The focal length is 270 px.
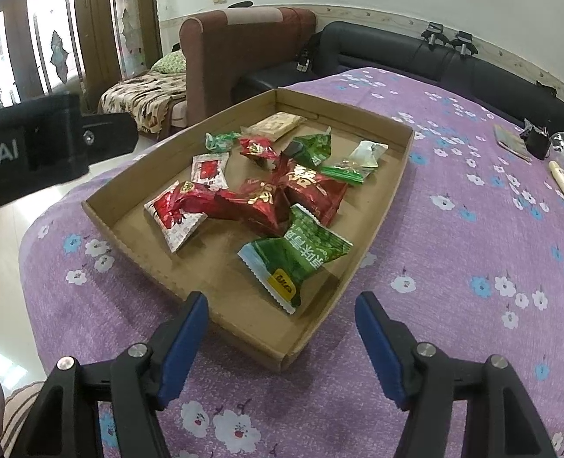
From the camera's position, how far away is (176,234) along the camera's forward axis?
18.9 cm

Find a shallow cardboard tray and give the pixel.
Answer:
[393,178]

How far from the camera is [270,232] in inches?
6.94

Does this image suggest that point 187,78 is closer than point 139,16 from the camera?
Yes

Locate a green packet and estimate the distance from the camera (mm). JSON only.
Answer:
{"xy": [297, 252], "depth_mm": 158}

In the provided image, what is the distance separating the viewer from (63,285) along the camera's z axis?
0.511 ft

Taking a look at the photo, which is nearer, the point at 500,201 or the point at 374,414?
the point at 374,414

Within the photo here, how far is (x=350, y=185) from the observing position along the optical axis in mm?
251

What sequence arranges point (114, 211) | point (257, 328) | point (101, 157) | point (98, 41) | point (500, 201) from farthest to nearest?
point (98, 41)
point (500, 201)
point (114, 211)
point (257, 328)
point (101, 157)

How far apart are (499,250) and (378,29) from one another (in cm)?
161.9

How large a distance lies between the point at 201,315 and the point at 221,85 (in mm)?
1410

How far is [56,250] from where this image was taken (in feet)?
0.59

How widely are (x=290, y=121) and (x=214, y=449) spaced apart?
0.33 meters

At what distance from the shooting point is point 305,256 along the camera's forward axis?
0.16m

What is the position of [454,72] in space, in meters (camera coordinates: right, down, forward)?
(0.907, -0.819, 1.012)

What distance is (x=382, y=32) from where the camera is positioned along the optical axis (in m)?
1.18

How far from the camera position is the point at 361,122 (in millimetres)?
313

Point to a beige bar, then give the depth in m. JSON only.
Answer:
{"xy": [278, 124], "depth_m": 0.303}

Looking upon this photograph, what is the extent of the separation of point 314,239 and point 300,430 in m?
0.12

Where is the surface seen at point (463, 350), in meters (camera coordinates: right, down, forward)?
(0.124, 0.084, 0.139)
